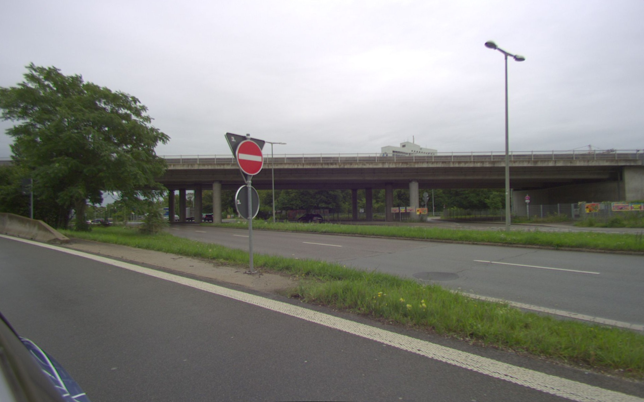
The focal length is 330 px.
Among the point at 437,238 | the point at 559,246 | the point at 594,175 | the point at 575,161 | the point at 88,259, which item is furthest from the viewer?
the point at 594,175

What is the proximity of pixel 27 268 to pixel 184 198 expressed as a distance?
191 ft

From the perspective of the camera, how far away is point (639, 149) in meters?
38.6

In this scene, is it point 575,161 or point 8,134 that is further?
point 575,161

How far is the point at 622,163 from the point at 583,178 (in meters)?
11.1

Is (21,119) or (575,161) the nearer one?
(21,119)

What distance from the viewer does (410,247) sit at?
13453 millimetres

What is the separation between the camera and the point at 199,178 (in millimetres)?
47026

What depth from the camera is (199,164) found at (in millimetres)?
44914

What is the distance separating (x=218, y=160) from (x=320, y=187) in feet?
70.2

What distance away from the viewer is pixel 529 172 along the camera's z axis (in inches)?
1691

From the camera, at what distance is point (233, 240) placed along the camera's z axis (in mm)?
20586

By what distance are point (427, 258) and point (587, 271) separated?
4.02m

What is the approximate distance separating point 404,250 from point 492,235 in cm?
413

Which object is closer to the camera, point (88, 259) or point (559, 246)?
point (88, 259)

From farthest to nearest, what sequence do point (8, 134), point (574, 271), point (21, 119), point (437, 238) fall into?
point (21, 119) > point (8, 134) > point (437, 238) > point (574, 271)

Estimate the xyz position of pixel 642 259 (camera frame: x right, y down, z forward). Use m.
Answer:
(8.67, 1.55, 8.90)

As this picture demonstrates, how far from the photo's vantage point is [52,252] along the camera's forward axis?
1063 cm

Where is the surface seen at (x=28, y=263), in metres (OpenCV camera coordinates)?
(-7.61, 1.62, 8.81)

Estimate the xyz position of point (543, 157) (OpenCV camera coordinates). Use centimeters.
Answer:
(2774, -498, 4098)

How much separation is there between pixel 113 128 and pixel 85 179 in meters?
3.47

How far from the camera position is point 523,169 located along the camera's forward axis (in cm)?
4274

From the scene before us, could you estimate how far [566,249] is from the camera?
11.2m
